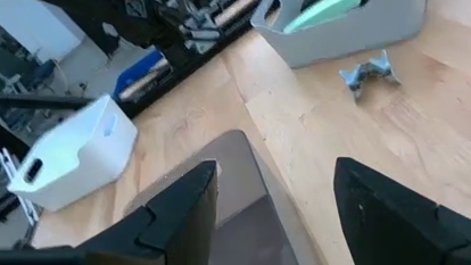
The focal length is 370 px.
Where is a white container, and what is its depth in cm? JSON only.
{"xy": [82, 151], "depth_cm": 54.0}
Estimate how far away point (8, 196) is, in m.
0.78
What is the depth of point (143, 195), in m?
0.34
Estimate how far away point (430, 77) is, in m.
0.35
